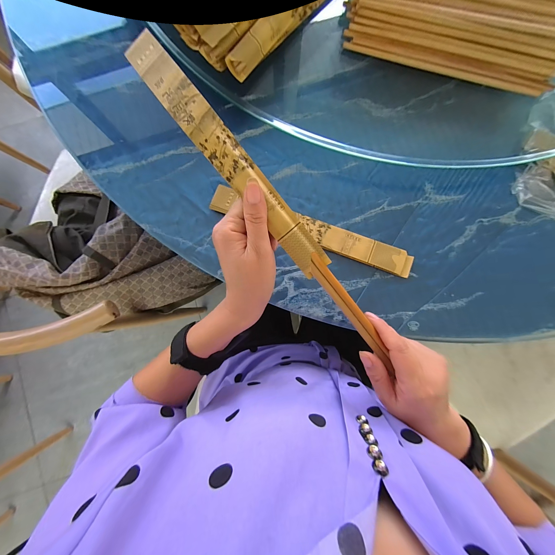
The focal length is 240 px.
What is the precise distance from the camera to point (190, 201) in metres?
0.327

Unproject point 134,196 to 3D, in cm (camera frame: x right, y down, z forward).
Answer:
(-19.7, -11.2, 32.6)

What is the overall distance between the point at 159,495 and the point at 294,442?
101mm

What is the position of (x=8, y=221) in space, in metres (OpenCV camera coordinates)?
(-1.239, -0.259, 1.087)

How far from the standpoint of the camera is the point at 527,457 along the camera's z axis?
3.206ft

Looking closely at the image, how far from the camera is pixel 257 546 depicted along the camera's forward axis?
0.134 m

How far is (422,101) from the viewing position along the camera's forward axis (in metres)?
0.337

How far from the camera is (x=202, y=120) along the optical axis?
0.196 metres

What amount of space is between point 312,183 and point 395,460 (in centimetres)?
31.6

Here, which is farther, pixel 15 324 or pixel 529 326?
pixel 15 324

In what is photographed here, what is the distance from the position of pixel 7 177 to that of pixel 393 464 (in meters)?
1.852

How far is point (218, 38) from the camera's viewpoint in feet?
0.890

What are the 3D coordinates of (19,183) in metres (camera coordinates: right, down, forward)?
(-1.297, -0.473, 1.189)

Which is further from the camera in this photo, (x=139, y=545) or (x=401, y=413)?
(x=401, y=413)

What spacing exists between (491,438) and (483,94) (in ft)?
2.407

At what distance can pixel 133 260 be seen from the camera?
51.8 centimetres

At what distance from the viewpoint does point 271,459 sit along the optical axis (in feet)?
0.574

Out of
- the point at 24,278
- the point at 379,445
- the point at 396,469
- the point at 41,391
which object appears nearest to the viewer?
the point at 396,469

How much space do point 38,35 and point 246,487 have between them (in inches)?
24.92

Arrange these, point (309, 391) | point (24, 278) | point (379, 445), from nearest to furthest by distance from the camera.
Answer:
point (379, 445) → point (309, 391) → point (24, 278)

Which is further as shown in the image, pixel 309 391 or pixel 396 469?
pixel 309 391

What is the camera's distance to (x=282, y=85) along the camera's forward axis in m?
0.335

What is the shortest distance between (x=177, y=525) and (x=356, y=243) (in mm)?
307
